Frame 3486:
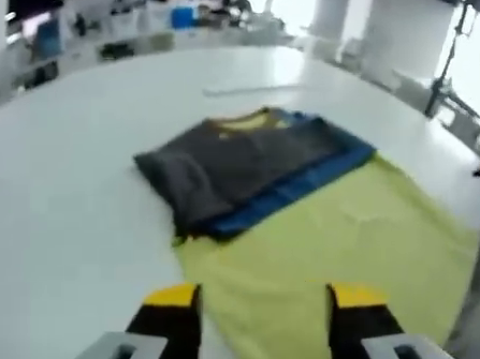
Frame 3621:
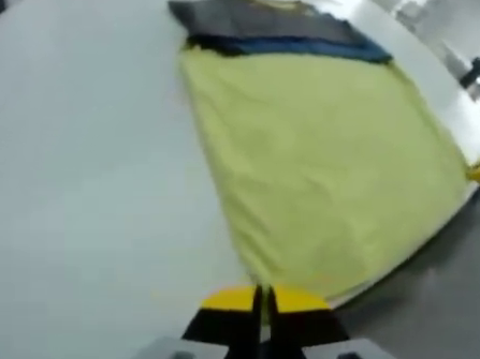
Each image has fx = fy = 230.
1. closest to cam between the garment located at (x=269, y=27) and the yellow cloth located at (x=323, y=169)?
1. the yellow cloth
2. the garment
1
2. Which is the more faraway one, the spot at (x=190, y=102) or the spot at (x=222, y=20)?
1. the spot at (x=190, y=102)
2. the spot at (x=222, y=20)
2
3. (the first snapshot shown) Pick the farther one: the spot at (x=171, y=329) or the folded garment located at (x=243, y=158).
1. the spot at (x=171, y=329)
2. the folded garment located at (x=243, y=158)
2
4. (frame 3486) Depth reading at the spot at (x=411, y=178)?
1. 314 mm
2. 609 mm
1
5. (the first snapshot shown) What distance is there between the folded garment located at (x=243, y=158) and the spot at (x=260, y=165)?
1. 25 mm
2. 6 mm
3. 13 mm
1
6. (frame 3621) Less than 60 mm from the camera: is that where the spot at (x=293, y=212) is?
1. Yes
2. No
2
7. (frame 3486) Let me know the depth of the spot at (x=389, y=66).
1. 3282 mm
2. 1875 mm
1
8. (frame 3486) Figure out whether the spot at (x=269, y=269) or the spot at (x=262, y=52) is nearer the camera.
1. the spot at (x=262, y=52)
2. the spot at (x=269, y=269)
2
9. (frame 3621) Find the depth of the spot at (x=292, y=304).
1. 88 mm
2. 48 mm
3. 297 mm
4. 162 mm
1
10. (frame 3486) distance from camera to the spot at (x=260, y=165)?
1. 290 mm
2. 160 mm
1
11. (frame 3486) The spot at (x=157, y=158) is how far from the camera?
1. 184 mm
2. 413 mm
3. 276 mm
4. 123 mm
3
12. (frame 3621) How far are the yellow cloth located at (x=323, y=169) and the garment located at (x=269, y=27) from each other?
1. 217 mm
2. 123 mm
1
